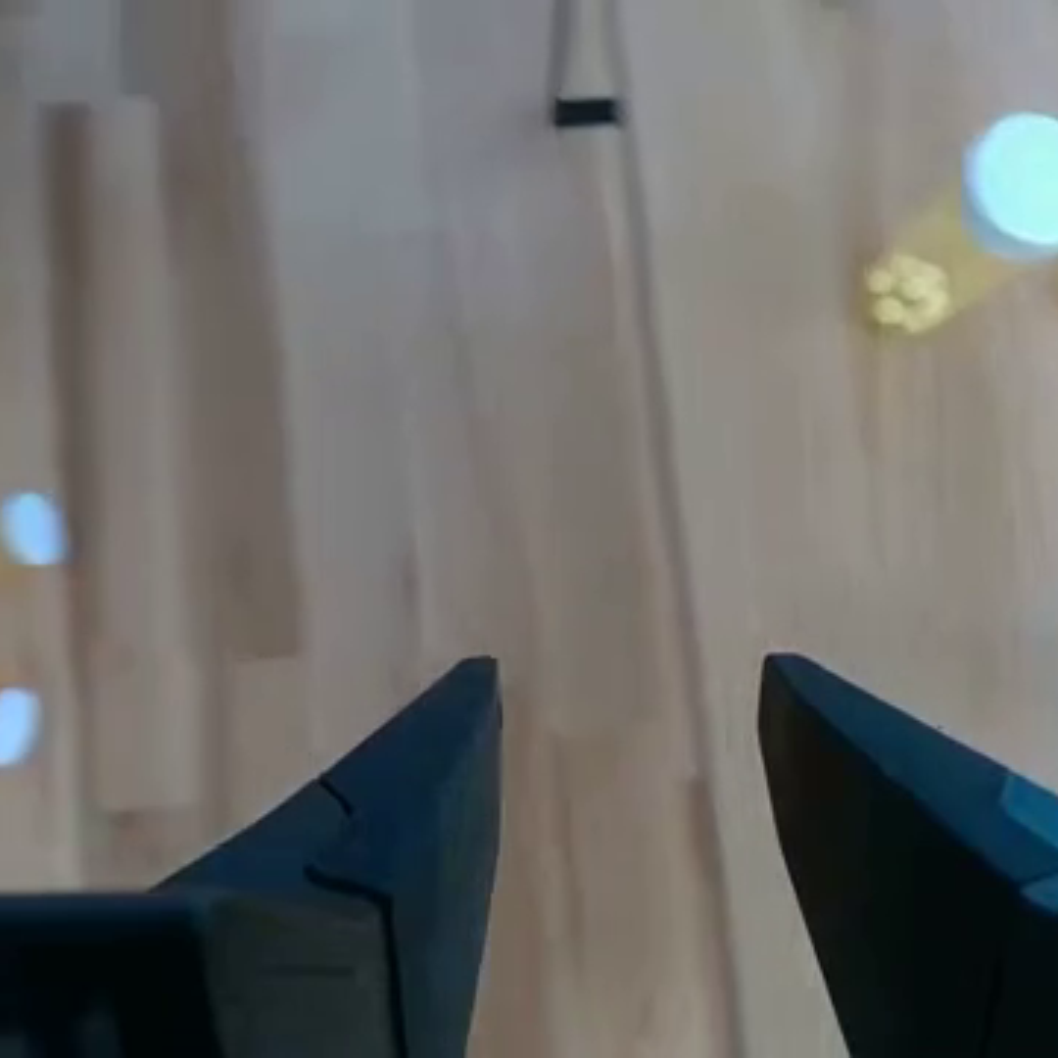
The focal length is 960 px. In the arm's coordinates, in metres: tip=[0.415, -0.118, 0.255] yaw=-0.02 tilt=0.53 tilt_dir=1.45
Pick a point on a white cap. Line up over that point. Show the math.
White cap: at (1030, 163)
Where the gripper would land: (545, 693)
Offset right in the picture ~ 0.081 m
Offset up in the picture ~ 0.099 m
Picture right, in the arm's axes = (cos(yaw), sin(yaw)) = (cos(-0.02), sin(-0.02)) = (1.000, -0.020)
Picture up, in the arm's axes = (-sin(yaw), cos(yaw)) = (0.020, 1.000)
Move = offset right * picture right + offset up * picture up = 0.081 * (1.000, -0.020) + 0.099 * (0.020, 1.000) = (0.083, 0.097) m
Goal = tip + move = (0.415, -0.118) + (0.083, 0.097) = (0.498, -0.021) m
Distance to move = sqrt(0.083**2 + 0.097**2) = 0.128 m
Lined up already (within 0.02 m)? 0.128 >= 0.02, so no
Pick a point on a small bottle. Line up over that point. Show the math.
Small bottle: at (1003, 221)
Where the gripper would land: (545, 693)
Offset right in the picture ~ 0.075 m
Offset up in the picture ~ 0.087 m
Picture right, in the arm's axes = (cos(yaw), sin(yaw)) = (cos(-0.02), sin(-0.02)) = (1.000, -0.020)
Picture up, in the arm's axes = (-sin(yaw), cos(yaw)) = (0.020, 1.000)
Move = offset right * picture right + offset up * picture up = 0.075 * (1.000, -0.020) + 0.087 * (0.020, 1.000) = (0.077, 0.085) m
Goal = tip + move = (0.415, -0.118) + (0.077, 0.085) = (0.492, -0.033) m
Distance to move = sqrt(0.077**2 + 0.085**2) = 0.115 m
Lined up already (within 0.02 m)? 0.115 >= 0.02, so no
